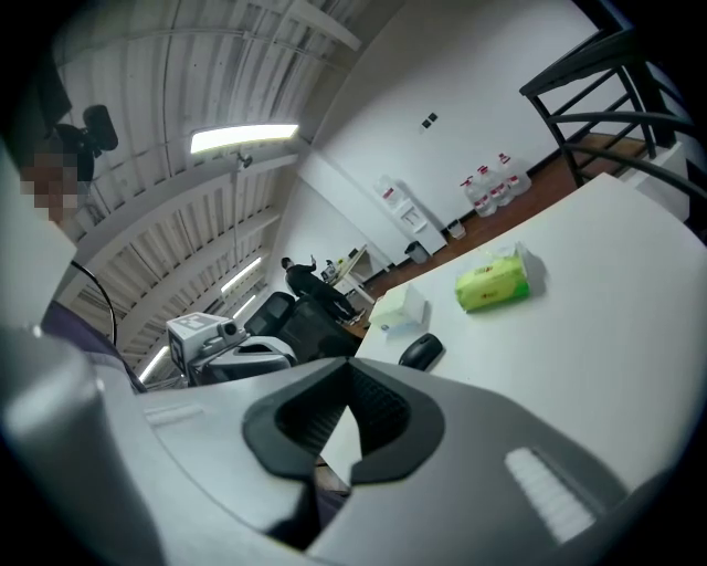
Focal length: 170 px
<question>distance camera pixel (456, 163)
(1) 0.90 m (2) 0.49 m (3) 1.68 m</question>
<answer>(3)</answer>
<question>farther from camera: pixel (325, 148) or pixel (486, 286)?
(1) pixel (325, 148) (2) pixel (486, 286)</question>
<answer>(1)</answer>
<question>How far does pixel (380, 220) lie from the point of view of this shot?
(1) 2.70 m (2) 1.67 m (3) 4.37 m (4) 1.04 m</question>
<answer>(1)</answer>
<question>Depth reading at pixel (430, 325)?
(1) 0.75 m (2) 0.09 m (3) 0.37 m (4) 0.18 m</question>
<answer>(3)</answer>
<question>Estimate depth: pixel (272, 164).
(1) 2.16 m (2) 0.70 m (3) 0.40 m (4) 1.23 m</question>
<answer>(1)</answer>
